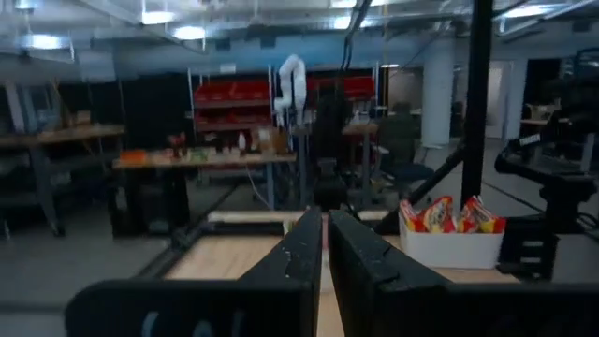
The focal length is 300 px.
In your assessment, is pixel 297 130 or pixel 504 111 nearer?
pixel 297 130

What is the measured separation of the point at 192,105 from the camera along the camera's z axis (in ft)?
14.593

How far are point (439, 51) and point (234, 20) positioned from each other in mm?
3121

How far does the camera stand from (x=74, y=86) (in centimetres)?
422.3

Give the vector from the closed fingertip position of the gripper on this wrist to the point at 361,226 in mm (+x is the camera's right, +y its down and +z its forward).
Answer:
(7, -3, -21)

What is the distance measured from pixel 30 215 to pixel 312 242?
4.513m

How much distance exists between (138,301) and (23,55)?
5.512m

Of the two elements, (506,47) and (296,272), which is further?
(506,47)

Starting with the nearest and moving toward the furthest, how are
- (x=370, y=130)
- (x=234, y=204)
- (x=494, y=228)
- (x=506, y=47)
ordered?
(x=494, y=228), (x=370, y=130), (x=234, y=204), (x=506, y=47)

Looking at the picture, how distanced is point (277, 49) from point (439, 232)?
461.8 centimetres

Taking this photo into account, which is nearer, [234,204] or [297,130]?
[297,130]

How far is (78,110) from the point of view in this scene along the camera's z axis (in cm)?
423.5

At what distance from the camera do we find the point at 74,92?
13.841 ft

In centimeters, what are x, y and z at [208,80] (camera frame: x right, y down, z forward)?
(-138.5, -133.7, 448.0)

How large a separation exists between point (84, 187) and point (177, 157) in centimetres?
147.4

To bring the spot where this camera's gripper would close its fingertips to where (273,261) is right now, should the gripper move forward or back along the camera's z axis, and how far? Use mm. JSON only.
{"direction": "back", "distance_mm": 43}

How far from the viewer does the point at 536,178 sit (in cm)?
83.0

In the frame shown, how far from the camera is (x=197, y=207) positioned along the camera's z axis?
3.734 meters

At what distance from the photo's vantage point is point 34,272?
2.406 meters

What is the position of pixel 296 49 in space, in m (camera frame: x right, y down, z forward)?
(-0.085, -1.916, 4.746)

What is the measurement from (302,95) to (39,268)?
2.637 meters

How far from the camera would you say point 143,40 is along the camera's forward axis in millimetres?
4605

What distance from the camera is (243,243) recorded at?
2.656ft

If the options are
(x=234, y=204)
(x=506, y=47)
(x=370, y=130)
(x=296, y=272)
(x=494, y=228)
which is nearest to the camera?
(x=296, y=272)

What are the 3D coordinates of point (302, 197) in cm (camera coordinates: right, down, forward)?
(1.2, 28.2, 319.3)

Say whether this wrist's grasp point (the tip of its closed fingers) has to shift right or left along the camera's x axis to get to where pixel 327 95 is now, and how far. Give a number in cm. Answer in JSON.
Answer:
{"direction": "right", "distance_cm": 4.9}

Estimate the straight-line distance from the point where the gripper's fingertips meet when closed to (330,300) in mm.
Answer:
503
